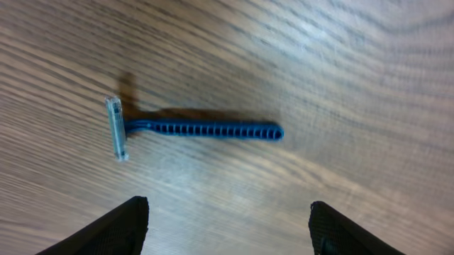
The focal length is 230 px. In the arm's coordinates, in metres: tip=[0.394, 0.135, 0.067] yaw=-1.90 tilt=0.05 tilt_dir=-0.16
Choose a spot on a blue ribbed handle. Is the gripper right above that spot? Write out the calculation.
Blue ribbed handle: at (218, 129)
Spot straight below the gripper: (227, 136)
Offset right in the picture: about -0.006 m
Offset up in the picture: about 0.004 m
Picture right, in the arm's axes = (cos(yaw), sin(yaw)) = (cos(-1.90), sin(-1.90)) = (-0.323, -0.946)
Picture up, in the arm's axes = (-sin(yaw), cos(yaw)) = (0.946, -0.323)
Move = offset right * picture right + offset up * picture up = -0.006 * (-0.323, -0.946) + 0.004 * (0.946, -0.323) = (0.006, 0.004) m
New position = tip + move = (0.394, 0.135) + (0.006, 0.004) = (0.400, 0.139) m
Distance to move = sqrt(0.006^2 + 0.004^2) = 0.007 m
Lined up (within 0.02 m)? 0.007 < 0.02, so yes
